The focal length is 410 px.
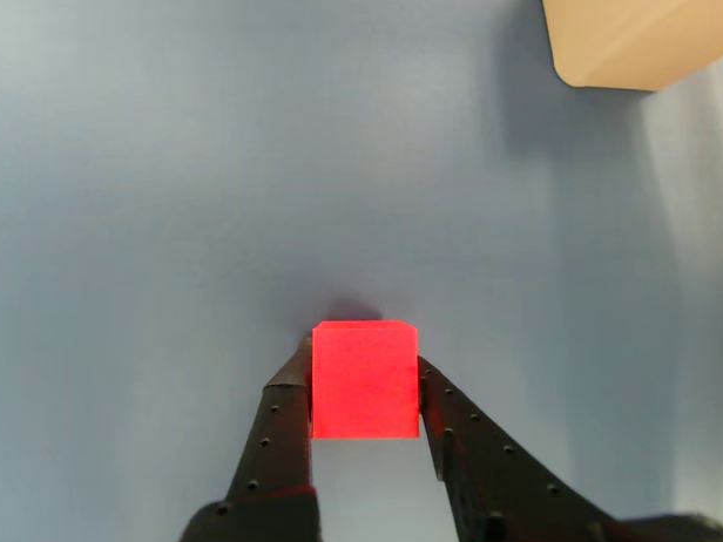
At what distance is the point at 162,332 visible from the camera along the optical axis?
15.5cm

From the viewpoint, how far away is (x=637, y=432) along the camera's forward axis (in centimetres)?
19.0

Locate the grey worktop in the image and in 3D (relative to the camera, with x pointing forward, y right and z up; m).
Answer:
(161, 166), at (0.161, -0.079, 0.041)

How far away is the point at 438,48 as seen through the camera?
18.7 cm

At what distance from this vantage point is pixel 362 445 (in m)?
0.163

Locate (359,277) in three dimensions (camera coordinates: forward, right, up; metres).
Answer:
(0.171, -0.001, -0.003)

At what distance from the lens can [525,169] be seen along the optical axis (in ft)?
0.624

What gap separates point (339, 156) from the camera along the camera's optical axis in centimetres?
17.4

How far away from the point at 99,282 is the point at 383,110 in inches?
5.26

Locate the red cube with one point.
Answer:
(364,380)

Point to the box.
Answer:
[640,36]

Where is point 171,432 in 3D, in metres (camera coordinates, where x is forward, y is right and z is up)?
(0.152, -0.071, -0.061)

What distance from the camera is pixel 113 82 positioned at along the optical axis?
0.523ft

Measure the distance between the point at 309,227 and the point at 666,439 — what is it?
195mm

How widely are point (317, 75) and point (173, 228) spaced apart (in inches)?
3.45

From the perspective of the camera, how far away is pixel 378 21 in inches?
7.18
